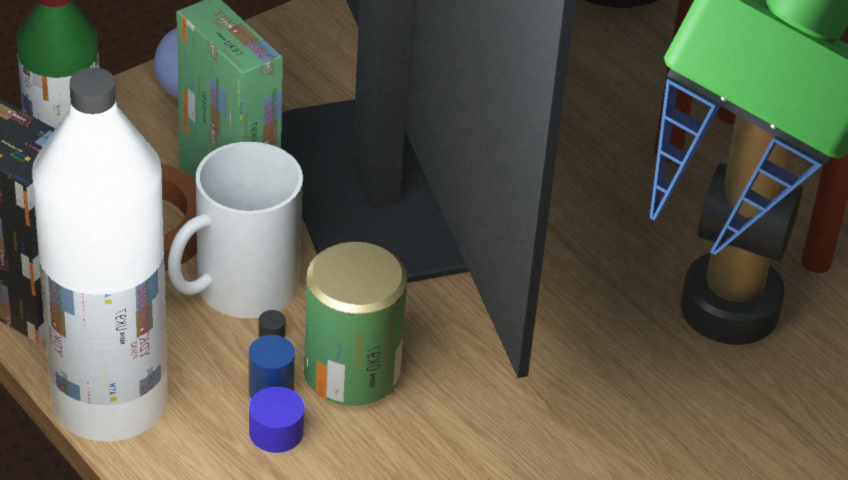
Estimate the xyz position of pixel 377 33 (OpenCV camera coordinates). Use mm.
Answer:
(-36, -159, 1804)

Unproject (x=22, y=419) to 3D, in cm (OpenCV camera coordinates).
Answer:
(-49.1, 21.9, 286.5)

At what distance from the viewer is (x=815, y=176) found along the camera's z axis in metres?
2.00

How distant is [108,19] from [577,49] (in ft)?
4.80

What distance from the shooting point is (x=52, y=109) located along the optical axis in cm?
189.7

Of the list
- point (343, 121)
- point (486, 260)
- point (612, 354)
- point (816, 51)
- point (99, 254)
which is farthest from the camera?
point (343, 121)

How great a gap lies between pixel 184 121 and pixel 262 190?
101 millimetres

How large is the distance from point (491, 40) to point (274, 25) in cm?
52.6

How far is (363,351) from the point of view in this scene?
1.73 metres

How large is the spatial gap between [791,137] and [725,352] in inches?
18.40

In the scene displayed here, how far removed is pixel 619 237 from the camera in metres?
1.93

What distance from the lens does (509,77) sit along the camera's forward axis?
5.207 ft

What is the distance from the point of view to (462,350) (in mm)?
1827

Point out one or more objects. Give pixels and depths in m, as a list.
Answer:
- monitor (464, 140): 1.719 m
- bottle (102, 266): 1.614 m

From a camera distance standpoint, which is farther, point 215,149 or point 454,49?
point 215,149

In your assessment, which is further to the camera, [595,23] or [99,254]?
[595,23]

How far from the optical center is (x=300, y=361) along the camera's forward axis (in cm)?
180.9

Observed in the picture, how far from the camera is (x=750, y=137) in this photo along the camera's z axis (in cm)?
170.8
